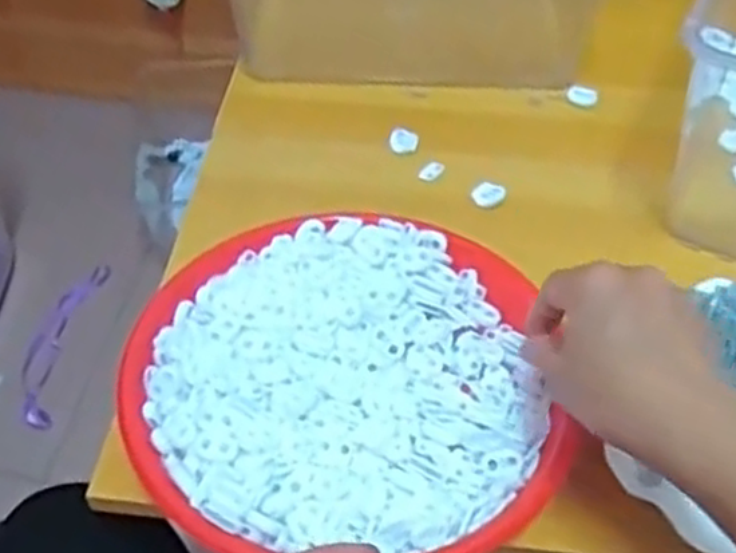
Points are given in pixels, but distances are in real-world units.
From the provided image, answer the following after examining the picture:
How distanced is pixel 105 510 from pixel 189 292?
130 millimetres

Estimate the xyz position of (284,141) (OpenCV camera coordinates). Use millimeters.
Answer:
(-56, -89, 634)

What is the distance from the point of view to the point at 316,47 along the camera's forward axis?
2.307ft

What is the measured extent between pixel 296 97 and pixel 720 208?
0.29 meters

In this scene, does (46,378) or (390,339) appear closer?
(390,339)

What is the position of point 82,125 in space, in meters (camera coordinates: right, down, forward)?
(-0.369, -0.194, 1.227)

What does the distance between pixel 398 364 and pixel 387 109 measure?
228mm

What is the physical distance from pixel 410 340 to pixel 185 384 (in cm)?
12.6

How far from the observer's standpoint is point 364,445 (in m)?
0.48

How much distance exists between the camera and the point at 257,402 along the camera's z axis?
0.48 m

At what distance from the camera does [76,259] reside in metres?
1.28

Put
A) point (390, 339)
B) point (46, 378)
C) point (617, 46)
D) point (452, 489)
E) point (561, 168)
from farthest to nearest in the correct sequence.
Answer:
point (46, 378) → point (617, 46) → point (561, 168) → point (390, 339) → point (452, 489)

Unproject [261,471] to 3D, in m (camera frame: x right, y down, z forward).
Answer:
(-0.052, 0.096, 0.457)

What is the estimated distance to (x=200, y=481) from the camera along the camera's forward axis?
0.45 meters

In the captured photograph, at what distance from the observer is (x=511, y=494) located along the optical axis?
465 millimetres

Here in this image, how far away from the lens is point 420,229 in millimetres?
564

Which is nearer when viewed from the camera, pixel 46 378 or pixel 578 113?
pixel 578 113

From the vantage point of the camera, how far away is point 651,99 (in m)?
0.69

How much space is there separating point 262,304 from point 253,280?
0.02 metres

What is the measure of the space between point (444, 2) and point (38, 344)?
2.163 feet

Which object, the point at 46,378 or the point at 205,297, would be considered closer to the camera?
the point at 205,297

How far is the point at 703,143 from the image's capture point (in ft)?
2.12

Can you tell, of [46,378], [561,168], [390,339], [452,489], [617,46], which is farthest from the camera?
[46,378]
